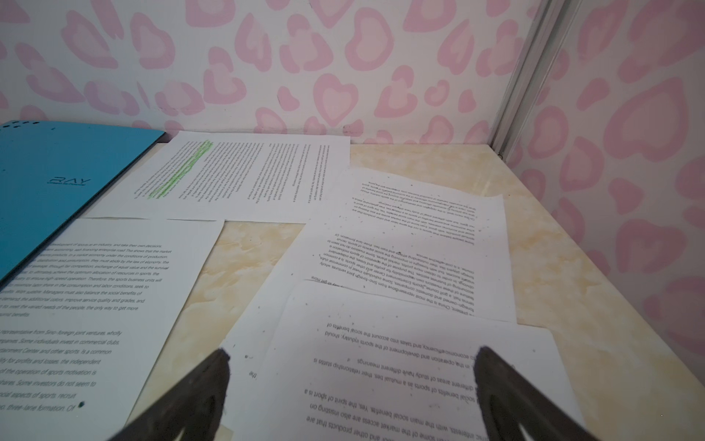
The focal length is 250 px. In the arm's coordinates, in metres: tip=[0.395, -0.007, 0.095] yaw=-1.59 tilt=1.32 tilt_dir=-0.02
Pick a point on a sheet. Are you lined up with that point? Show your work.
Sheet: pixel (91, 307)
Spot straight below the gripper: (347, 423)
Offset right in the image ≈ -0.208 m
Offset up in the image ≈ 0.073 m
Image right, in the arm's axes = (cos(yaw), sin(yaw)) = (cos(-1.59), sin(-1.59)) = (-0.019, -1.000)
Image up, in the arm's axes = (-sin(yaw), cos(yaw)) = (1.000, -0.019)
Move = offset right × image right + offset up × image up = -0.208 × (-0.019, -1.000) + 0.073 × (1.000, -0.019) = (0.077, 0.207) m
New position = tip + move = (0.395, -0.007) + (0.077, 0.207) = (0.472, 0.200) m
Length of the move = √(0.077² + 0.207²) = 0.221 m
Lined up (within 0.02 m)? 0.221 ≥ 0.02, so no
